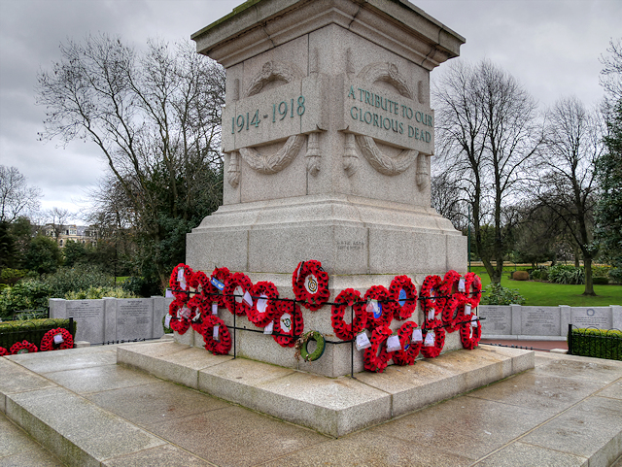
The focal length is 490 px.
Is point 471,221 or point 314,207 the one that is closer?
point 314,207

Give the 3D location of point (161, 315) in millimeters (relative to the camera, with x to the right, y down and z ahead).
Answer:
(-4495, 2460, 14781)

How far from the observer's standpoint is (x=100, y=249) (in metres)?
45.2

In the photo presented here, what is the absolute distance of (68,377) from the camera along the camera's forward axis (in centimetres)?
576

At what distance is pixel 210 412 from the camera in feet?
15.0

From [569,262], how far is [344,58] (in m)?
70.4

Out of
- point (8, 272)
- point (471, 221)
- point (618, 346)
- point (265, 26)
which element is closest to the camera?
point (265, 26)

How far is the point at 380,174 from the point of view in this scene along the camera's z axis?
251 inches

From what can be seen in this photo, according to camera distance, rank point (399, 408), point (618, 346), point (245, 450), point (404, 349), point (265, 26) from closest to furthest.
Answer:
1. point (245, 450)
2. point (399, 408)
3. point (404, 349)
4. point (265, 26)
5. point (618, 346)

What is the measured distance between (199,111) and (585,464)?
71.1 ft

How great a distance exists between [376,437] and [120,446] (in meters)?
1.96

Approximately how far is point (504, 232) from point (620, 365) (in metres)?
22.1

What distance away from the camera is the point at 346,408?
3992 millimetres

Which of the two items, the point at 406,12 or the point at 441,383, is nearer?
the point at 441,383

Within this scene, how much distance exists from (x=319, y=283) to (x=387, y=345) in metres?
1.02

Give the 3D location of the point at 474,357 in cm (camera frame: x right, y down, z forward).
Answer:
(205, 155, 613)

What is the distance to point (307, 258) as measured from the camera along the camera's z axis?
213 inches

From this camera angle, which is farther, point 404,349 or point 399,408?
point 404,349

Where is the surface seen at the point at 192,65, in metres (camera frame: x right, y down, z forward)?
(-5.59, -7.96, 23.22)

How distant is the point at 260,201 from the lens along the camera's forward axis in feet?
21.6

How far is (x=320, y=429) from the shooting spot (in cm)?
404

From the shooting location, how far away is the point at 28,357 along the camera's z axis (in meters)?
6.80

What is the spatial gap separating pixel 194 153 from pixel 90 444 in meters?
21.3
